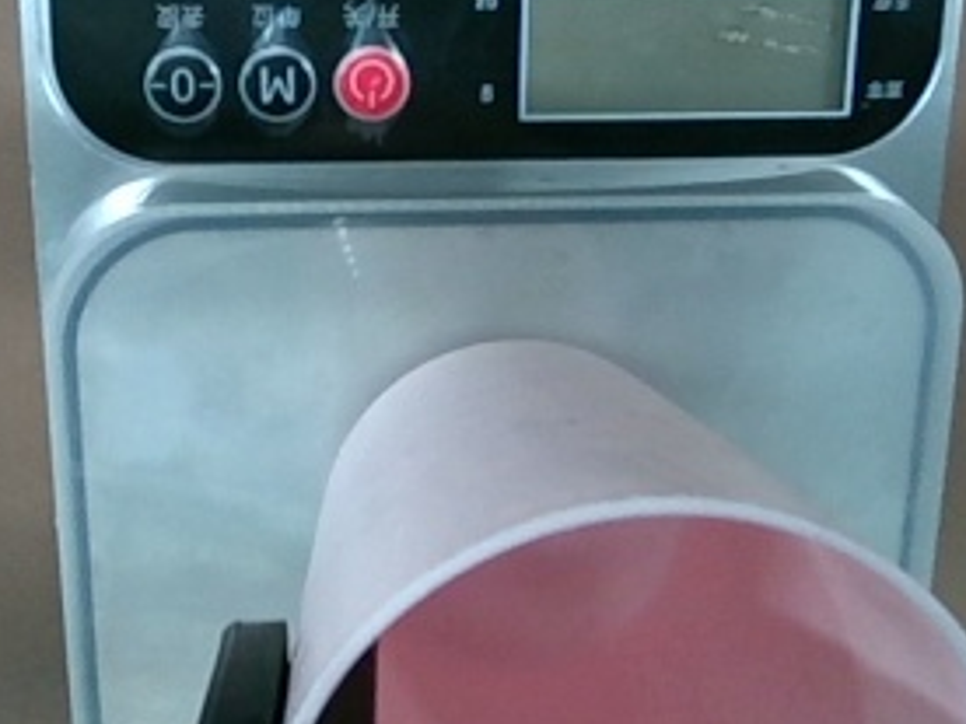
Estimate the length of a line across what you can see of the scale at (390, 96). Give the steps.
Real size ≈ 13.9 cm
Opposite edges: (42, 301), (943, 248)
Size in the image = √((943 - 42)² + (301 - 248)²) = 903 px
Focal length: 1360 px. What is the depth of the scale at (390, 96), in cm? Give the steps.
Distance = focal length · real size / size in the image = 1360 · 13.9 / 903 = 20.9 cm
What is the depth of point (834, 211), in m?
0.208
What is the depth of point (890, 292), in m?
0.212
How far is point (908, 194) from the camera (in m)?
0.225
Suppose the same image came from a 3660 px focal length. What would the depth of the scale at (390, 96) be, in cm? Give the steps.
Distance = focal length · real size / size in the image = 3660 · 13.9 / 903 = 56.3 cm
